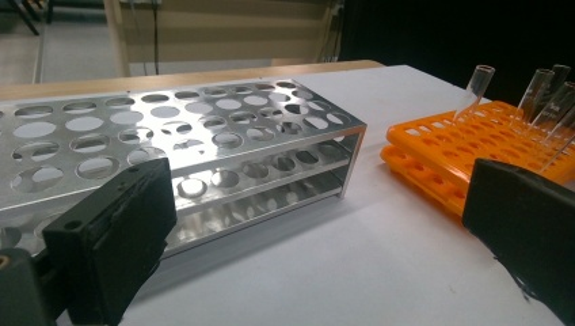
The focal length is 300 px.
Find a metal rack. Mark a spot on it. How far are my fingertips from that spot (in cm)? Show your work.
Where the fingertips would meet: at (312, 182), depth ≈ 11.4 cm
Metal rack: at (258, 141), depth ≈ 18.5 cm
Forward = object depth − fingertip depth = 18.5 − 11.4 = 7.1 cm
Right of the fingertips ≈ -2.8 cm
Down from the fingertips ≈ -2.1 cm
Distance = √(forward² + right² + down²) = √(7.1² + (-2.8)² + (-2.1)²) = 7.9 cm
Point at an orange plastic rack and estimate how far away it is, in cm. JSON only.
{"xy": [435, 147], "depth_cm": 27.2}
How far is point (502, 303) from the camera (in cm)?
19.9
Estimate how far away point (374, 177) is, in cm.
30.1
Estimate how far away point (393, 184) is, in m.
0.296
